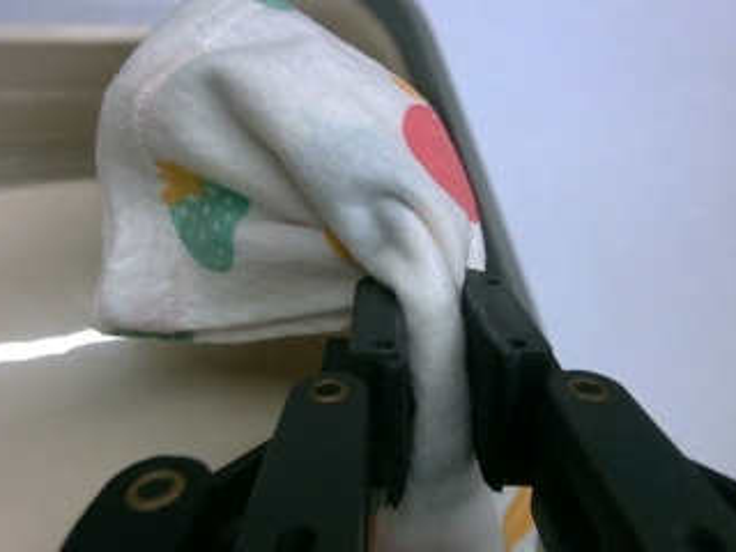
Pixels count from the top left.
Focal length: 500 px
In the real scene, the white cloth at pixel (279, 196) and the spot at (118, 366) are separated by 12.4 cm, point to point.
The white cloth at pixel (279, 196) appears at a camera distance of 9.5 cm.
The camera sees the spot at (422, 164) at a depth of 9.4 cm.
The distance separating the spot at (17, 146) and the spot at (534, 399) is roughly 19.4 cm.
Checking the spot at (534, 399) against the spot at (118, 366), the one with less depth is the spot at (534, 399).
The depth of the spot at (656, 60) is 34.1 cm.
